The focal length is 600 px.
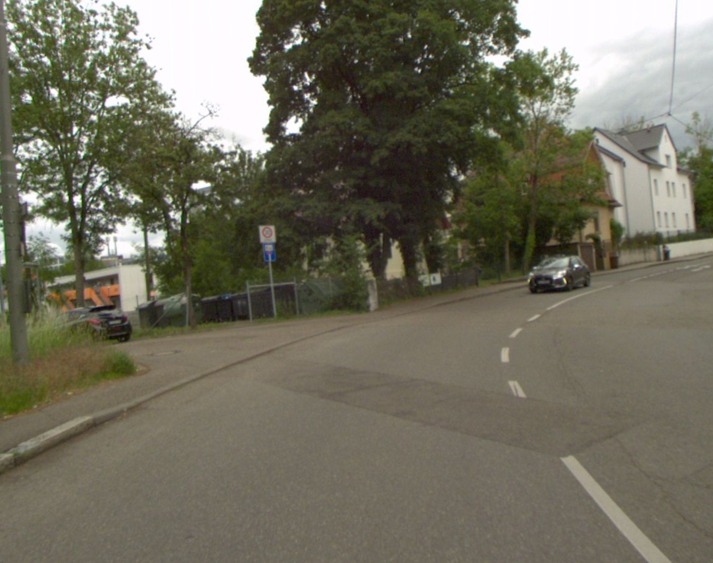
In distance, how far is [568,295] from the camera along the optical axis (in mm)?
23495

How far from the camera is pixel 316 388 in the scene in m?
8.50

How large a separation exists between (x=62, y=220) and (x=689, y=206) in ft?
185

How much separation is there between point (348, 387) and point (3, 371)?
16.0ft

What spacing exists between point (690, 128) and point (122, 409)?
74.3 metres

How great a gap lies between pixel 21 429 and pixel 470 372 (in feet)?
20.3

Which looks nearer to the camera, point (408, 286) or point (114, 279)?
point (408, 286)

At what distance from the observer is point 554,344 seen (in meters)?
12.0

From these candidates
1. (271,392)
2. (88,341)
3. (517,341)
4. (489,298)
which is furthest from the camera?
(489,298)

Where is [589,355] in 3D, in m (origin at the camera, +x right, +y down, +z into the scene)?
(4.14, 1.31, 10.63)

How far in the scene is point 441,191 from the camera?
1048 inches

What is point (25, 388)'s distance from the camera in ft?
26.5

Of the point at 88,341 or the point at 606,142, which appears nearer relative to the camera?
the point at 88,341

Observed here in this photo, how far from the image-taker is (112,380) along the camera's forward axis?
9456 mm

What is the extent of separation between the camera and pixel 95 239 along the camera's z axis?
3081 cm

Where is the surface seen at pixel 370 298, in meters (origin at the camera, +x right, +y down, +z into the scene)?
(0.51, 0.59, 20.52)

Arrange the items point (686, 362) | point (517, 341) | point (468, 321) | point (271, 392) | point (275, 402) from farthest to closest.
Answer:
point (468, 321) > point (517, 341) > point (686, 362) > point (271, 392) > point (275, 402)

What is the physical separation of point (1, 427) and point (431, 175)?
18.6m

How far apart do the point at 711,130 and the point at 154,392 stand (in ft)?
244

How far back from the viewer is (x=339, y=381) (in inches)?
354

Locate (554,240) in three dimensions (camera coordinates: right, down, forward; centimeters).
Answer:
(1508, -310, 4533)

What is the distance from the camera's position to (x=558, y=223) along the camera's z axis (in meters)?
40.8
